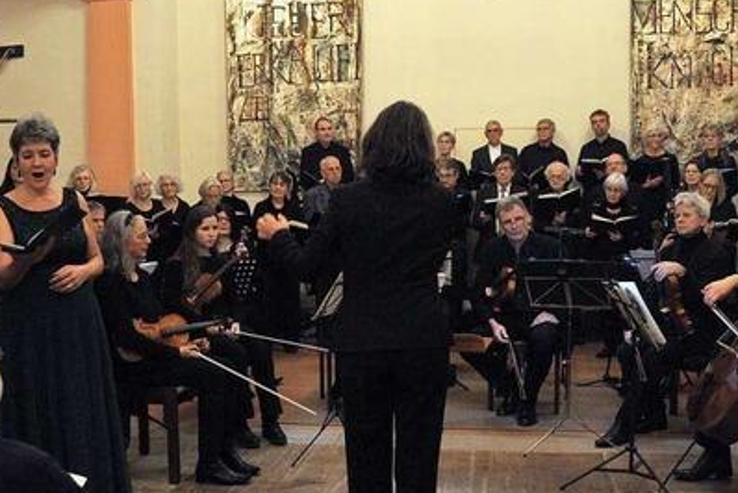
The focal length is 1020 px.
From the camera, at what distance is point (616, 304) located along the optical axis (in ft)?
16.2

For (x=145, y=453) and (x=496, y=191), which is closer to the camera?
(x=145, y=453)

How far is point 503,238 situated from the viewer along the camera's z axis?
20.9ft

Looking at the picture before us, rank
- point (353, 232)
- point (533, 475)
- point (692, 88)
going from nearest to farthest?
point (353, 232) → point (533, 475) → point (692, 88)

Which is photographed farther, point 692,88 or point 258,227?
point 692,88

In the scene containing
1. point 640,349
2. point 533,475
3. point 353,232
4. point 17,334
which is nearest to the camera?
point 353,232

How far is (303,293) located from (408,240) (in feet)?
25.2

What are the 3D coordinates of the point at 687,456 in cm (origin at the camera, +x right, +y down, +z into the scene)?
(151, 100, 491)

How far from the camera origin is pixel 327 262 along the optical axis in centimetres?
298

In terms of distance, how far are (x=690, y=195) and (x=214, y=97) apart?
667cm

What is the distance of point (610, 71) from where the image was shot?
410 inches

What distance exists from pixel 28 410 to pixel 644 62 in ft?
26.9

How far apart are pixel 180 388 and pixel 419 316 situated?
2602mm

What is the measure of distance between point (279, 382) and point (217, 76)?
5386 mm

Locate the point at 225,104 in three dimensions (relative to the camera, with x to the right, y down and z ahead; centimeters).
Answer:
(-157, -155, 1110)

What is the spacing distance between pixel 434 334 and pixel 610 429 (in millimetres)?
2639

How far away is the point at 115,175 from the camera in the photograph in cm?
1048

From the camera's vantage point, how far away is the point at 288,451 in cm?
511

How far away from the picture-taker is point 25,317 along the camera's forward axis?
351 centimetres

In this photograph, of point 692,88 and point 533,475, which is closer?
point 533,475

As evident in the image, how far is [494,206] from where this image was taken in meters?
8.24

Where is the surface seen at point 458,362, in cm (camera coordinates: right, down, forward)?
(70, 91, 800)

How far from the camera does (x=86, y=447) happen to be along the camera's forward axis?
3.55m
